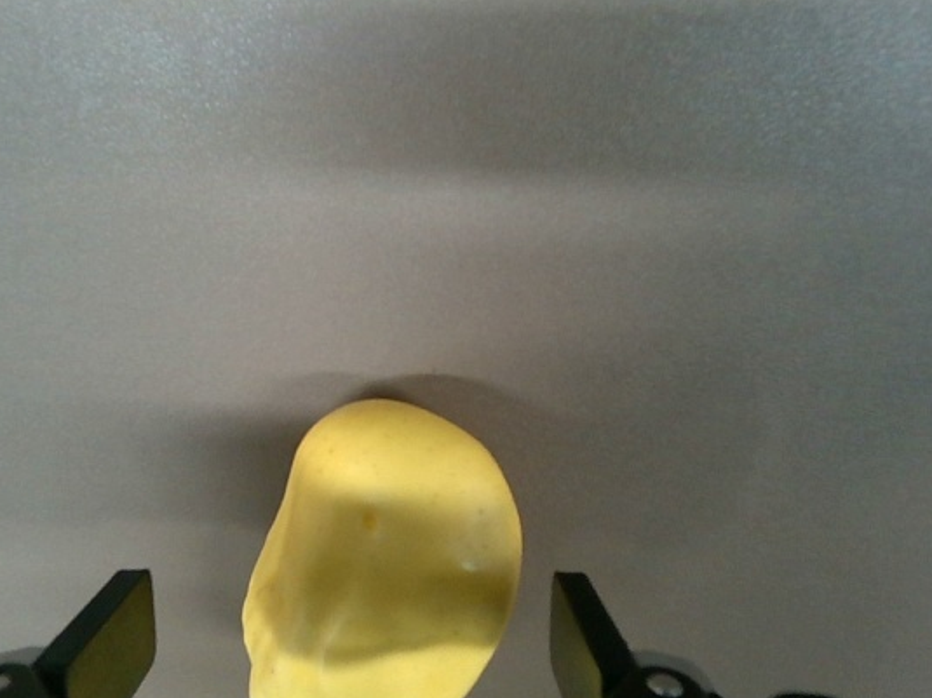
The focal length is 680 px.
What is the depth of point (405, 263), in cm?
15.0
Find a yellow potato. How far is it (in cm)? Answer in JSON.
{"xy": [384, 580], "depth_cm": 13.6}
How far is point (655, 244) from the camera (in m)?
0.14
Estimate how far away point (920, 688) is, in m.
0.18
